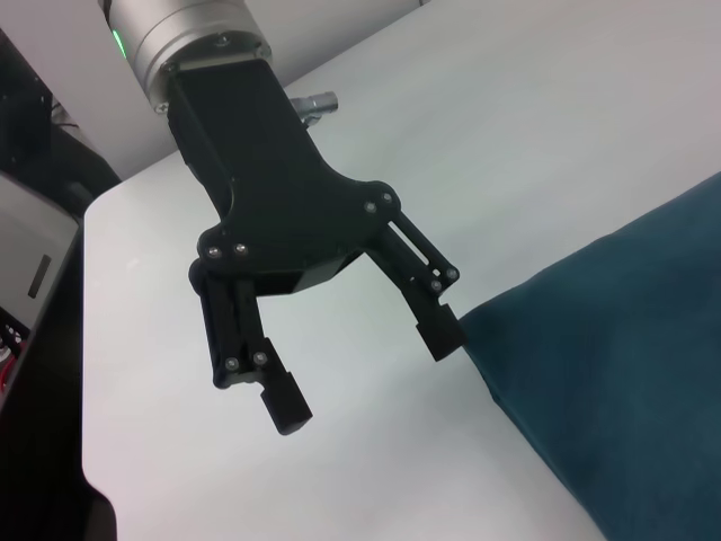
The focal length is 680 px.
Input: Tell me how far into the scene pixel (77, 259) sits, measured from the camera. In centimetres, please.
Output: approximately 67.4 centimetres
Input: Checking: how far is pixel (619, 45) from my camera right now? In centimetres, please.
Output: approximately 54.2 centimetres
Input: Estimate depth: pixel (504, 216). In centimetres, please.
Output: approximately 45.5 centimetres
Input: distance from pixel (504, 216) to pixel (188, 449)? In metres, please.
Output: approximately 0.251 metres
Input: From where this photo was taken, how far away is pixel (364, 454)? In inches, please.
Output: approximately 14.4 inches
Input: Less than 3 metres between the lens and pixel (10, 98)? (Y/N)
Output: Y
